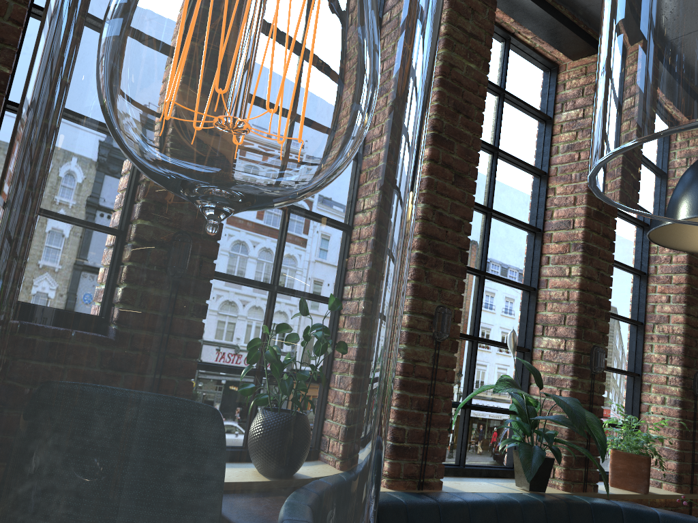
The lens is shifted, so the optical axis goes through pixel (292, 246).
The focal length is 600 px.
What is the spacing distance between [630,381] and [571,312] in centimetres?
121

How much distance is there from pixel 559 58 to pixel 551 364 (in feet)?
5.82

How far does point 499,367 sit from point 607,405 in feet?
3.62

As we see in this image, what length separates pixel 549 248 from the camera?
11.1 ft

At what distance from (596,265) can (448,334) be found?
130cm

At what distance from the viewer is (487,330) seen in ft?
10.4

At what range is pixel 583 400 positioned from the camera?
3.12 metres

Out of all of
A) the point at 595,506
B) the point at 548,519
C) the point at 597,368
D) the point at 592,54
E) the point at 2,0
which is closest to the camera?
the point at 2,0

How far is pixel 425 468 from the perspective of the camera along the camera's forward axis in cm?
244

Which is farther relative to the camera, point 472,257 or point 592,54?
point 592,54

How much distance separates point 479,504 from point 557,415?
0.67m

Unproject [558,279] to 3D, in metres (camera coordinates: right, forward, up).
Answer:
(1.46, 3.28, -0.18)

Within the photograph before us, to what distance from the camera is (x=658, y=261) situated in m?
4.04

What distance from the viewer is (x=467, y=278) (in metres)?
3.10

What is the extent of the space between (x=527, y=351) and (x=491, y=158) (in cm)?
108

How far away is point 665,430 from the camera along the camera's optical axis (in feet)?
12.4

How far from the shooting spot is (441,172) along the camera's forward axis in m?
2.60

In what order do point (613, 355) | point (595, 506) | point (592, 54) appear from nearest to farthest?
point (595, 506) → point (592, 54) → point (613, 355)

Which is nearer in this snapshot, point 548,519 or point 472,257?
point 548,519

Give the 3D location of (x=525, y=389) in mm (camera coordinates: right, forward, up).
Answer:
(1274, 3275, -781)

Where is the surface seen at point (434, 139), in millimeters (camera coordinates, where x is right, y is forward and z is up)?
(614, 2590, 461)

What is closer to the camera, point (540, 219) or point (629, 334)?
point (540, 219)

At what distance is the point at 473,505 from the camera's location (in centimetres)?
236
